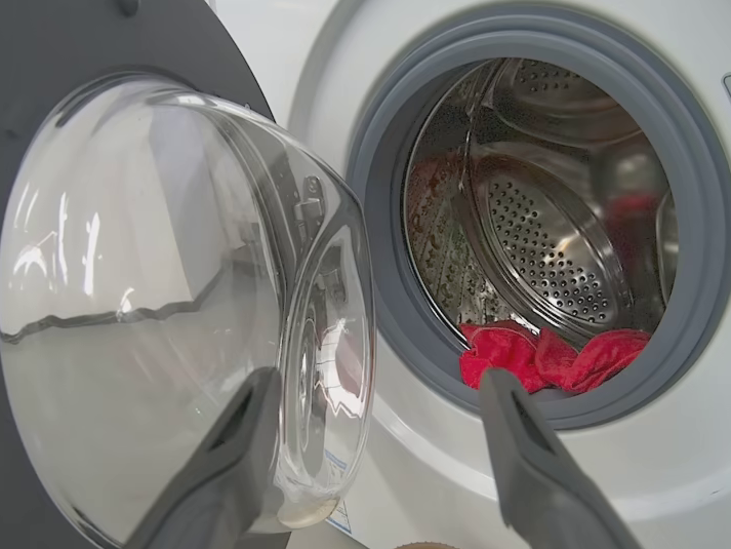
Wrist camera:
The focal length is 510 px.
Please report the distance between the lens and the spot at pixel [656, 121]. ~308 mm
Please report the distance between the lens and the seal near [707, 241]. ~309 mm
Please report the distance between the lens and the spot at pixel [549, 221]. ~742 mm
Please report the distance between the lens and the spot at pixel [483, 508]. ~483 mm
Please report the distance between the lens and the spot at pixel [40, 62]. ~215 mm
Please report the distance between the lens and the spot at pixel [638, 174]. ~638 mm
